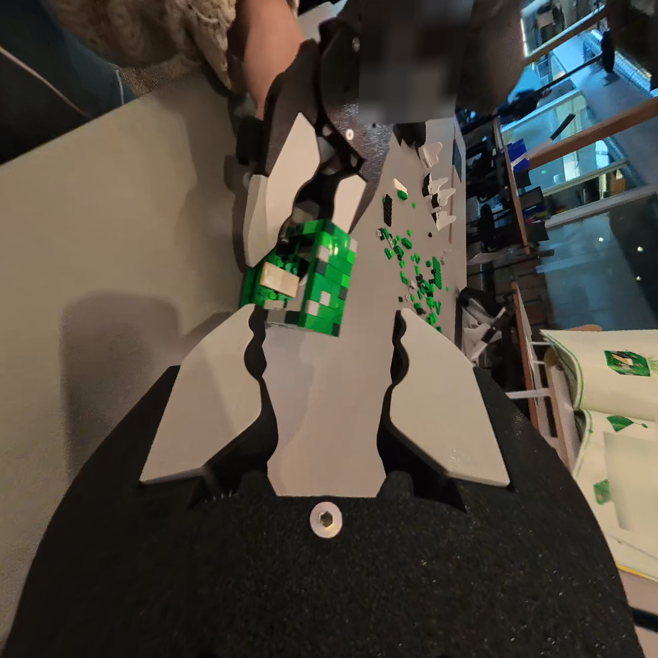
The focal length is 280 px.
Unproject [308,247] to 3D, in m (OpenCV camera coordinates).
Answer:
(-0.013, -0.052, 0.177)

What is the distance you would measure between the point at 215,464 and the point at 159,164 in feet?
0.623

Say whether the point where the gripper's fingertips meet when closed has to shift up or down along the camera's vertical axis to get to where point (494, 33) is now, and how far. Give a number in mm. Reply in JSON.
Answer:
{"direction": "up", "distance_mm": 111}

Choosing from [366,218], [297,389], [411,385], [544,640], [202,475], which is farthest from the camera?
[366,218]

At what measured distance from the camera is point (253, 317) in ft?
0.374

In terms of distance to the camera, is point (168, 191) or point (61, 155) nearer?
point (61, 155)

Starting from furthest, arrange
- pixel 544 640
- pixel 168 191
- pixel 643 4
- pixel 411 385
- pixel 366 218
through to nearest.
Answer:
pixel 643 4 > pixel 366 218 > pixel 168 191 > pixel 411 385 > pixel 544 640

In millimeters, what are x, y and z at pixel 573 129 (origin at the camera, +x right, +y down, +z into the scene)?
(4004, -3279, 4527)

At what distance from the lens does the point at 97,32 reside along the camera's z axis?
0.201m

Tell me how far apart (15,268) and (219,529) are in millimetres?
146

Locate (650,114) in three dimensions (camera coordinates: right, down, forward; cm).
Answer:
(420.4, -280.2, 360.8)

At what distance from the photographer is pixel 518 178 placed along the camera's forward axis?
387.2cm

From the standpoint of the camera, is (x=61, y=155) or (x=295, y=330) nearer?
(x=61, y=155)

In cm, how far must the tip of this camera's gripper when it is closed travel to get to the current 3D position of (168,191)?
13.1

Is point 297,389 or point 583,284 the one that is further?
point 583,284

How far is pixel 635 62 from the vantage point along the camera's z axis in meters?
4.074

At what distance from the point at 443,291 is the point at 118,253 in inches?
22.92

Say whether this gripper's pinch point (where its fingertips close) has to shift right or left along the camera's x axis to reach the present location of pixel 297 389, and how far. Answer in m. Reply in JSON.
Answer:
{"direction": "left", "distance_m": 0.026}

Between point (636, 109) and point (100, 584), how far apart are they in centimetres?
615.4

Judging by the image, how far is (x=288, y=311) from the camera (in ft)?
0.540

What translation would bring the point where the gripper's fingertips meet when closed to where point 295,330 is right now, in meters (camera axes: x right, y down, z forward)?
(-0.029, 0.011, 0.094)

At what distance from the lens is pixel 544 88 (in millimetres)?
3650

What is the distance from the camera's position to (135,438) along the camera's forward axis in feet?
0.220

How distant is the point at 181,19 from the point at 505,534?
30.6 cm

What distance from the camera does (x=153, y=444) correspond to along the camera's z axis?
6.6 centimetres

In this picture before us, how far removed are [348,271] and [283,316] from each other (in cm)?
5.0

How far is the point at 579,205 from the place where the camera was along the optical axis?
487.4 centimetres
